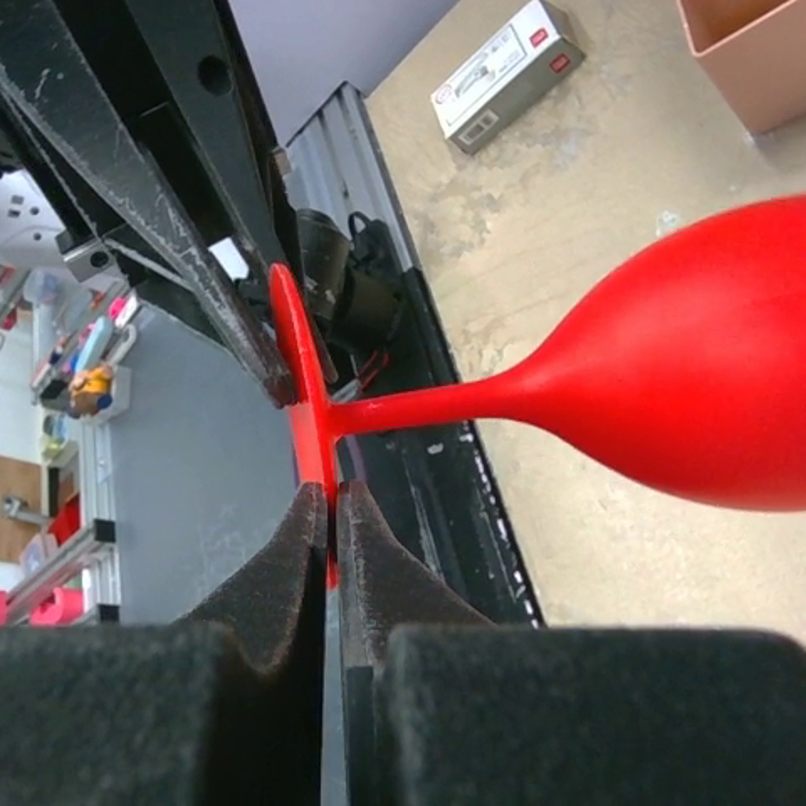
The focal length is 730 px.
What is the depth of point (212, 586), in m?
0.721
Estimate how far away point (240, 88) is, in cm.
18.5
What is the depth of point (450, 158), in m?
0.627
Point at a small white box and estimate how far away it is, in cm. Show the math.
Position in the image: (528, 57)
Opposite edges: (482, 49), (531, 105)
Span in pixels = √((531 − 482)² + (105 − 49)²) = 74 px
Actual span ≈ 5.9 cm
Distance = focal length × actual span / span in pixels = 730 × 5.9 / 74 = 58.2 cm
